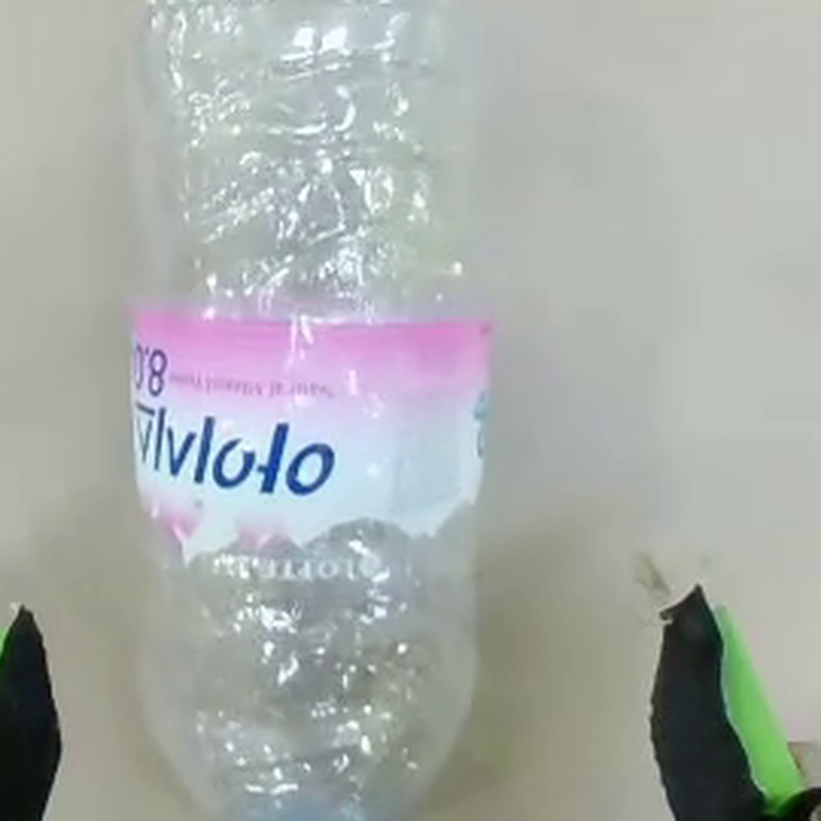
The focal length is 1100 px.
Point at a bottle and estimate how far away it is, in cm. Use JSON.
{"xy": [314, 336], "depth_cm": 14.3}
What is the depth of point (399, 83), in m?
0.153
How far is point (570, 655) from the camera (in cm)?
19.4
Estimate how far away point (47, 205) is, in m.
0.198
